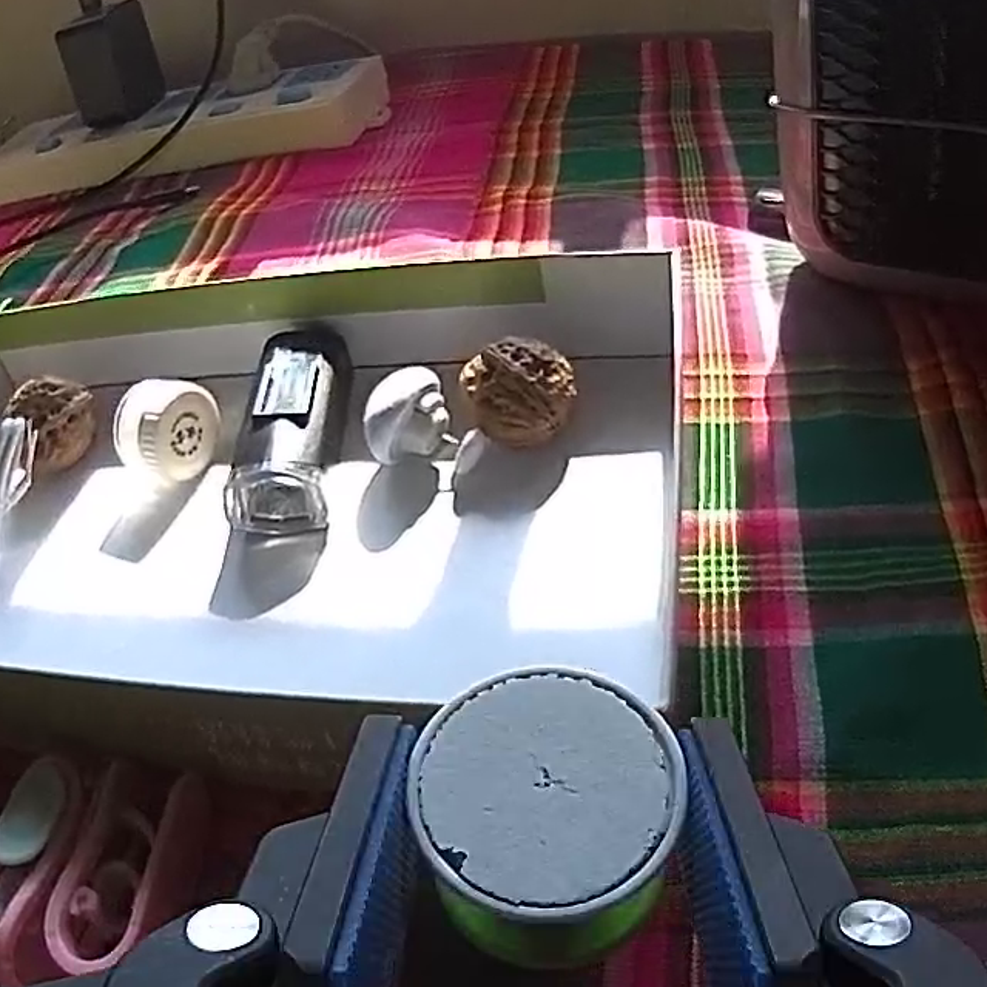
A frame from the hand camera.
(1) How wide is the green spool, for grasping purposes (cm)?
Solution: 3.3
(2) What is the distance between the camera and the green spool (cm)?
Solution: 10.5
